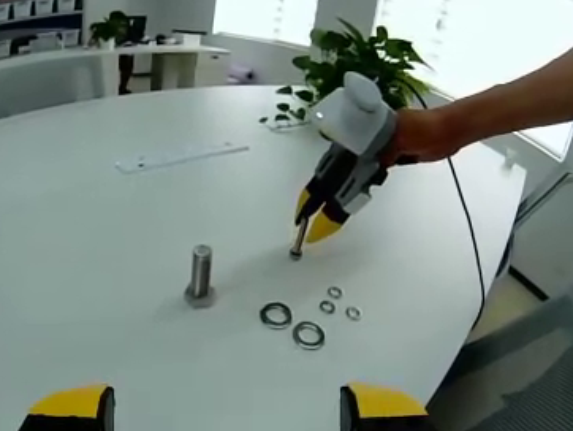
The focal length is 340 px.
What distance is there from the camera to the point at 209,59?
2.82m

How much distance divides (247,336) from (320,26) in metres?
3.41

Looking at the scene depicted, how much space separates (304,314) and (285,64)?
3530 millimetres

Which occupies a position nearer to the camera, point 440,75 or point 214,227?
point 214,227

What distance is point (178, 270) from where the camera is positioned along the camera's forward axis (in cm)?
38.0

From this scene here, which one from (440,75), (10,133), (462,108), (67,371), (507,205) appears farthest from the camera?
(440,75)

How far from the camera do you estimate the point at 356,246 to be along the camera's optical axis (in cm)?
50.8

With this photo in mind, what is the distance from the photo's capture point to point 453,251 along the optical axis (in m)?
0.58

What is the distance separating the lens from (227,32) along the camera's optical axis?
3896mm

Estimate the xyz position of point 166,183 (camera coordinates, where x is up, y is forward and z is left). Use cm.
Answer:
(5.9, 55.5, 20.6)

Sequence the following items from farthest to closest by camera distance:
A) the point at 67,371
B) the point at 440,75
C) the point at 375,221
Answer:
the point at 440,75 > the point at 375,221 > the point at 67,371

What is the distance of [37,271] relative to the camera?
1.028 ft

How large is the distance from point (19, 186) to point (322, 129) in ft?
1.69

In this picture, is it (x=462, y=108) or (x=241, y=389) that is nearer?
(x=241, y=389)

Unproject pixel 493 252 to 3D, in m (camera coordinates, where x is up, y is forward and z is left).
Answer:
(-0.067, 0.617, -0.447)

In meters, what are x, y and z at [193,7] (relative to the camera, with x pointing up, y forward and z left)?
(3.089, 4.102, 1.184)

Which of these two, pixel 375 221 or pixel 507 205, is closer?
pixel 375 221

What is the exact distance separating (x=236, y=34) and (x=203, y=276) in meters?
4.27

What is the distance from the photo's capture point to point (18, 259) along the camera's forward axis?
320 mm

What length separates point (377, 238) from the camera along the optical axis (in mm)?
543

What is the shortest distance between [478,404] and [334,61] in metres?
0.97

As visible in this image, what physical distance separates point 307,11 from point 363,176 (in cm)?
348.3

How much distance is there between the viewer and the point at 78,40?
3528 millimetres
